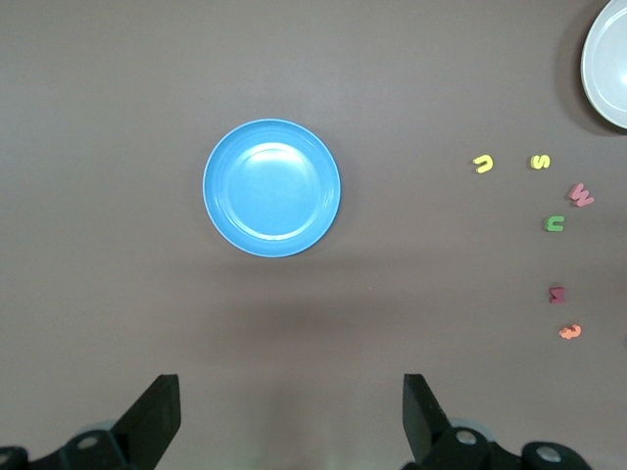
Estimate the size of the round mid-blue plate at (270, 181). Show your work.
Physical size ≈ 19.7 cm
Edge pixels: (264, 119), (279, 255)
Size in pixels = √((279 - 264)² + (255 - 119)²) = 137 px
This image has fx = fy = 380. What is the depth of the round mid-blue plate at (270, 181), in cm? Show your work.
Distance = focal length × physical size / size in pixels = 380 × 19.7 / 137 = 54.6 cm
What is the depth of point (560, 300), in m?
0.60
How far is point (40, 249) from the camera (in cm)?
58.4
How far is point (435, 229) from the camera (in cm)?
58.0
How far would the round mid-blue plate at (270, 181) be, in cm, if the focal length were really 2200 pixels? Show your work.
Distance = focal length × physical size / size in pixels = 2200 × 19.7 / 137 = 316.4 cm
